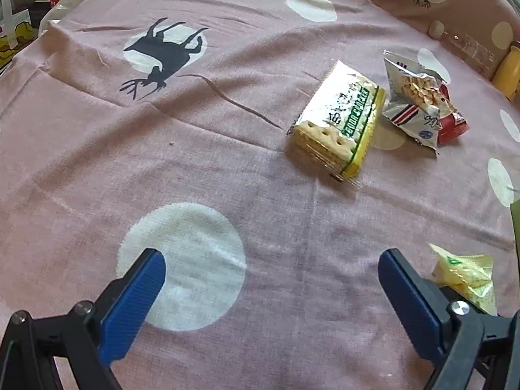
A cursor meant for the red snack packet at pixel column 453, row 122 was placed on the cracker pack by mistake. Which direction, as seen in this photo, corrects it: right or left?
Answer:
right
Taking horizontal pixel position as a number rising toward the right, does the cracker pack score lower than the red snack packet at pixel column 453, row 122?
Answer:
yes
